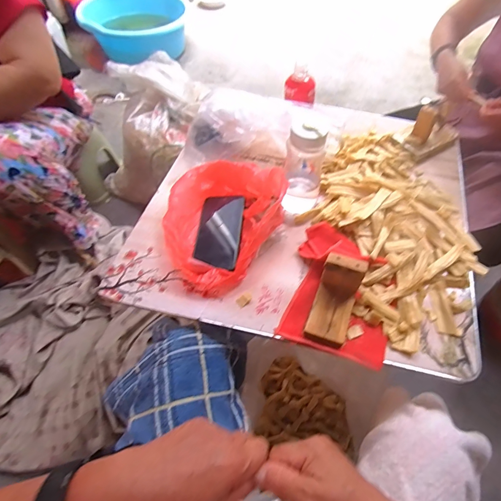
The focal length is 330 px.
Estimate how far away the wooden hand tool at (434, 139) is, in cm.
75.4
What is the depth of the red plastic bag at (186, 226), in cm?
58.7
